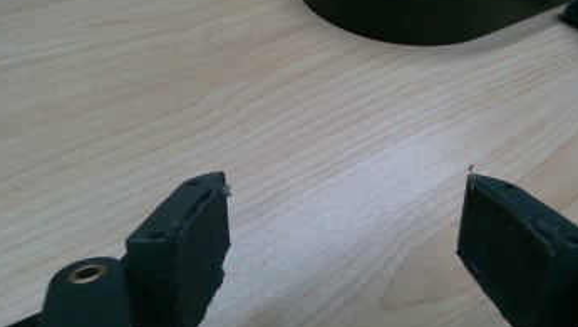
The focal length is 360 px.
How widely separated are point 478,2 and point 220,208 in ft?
0.631

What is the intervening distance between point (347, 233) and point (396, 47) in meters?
0.128

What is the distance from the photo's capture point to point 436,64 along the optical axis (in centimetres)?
20.3

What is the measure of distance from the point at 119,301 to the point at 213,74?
15.6cm

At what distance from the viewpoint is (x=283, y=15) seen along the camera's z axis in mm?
235

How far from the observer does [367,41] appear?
0.217 metres

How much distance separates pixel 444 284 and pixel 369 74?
117 mm

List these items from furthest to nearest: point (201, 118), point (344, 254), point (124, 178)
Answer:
point (201, 118) → point (124, 178) → point (344, 254)

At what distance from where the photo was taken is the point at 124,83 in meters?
0.194

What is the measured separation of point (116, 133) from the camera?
0.172 meters

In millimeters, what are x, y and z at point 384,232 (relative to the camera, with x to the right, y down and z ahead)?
(37, 27, 138)

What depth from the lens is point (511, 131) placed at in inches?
6.71

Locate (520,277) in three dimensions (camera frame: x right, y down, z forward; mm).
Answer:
(47, 23, 70)

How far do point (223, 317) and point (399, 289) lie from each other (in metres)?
0.061

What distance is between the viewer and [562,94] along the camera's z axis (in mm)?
186

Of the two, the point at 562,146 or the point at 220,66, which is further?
the point at 220,66

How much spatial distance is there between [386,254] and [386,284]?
0.012 metres

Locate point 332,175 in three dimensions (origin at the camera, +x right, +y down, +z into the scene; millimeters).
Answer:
(19, 5, 156)

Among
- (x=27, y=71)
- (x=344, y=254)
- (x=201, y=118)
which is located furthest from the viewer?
(x=27, y=71)

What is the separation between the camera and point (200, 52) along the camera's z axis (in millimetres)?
210

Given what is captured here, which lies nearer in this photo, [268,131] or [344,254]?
[344,254]

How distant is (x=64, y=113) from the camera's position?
0.591 ft

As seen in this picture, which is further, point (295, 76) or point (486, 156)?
point (295, 76)
